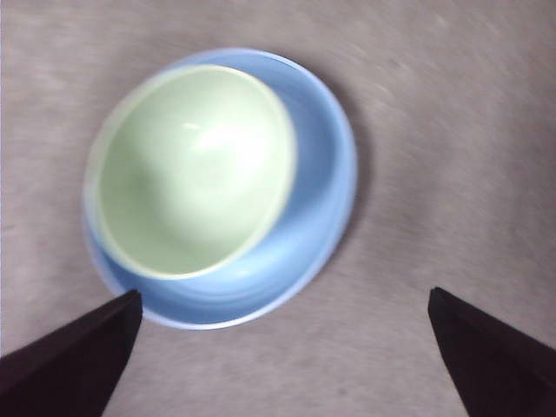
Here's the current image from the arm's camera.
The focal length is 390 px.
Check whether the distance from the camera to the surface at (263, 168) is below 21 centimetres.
no
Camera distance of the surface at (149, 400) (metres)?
about 0.283 metres
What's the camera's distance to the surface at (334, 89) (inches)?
about 11.6 inches
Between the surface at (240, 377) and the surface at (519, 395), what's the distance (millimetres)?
about 218 millimetres
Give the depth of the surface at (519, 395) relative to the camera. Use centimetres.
about 8.2 centimetres
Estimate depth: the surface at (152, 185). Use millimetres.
about 292 millimetres
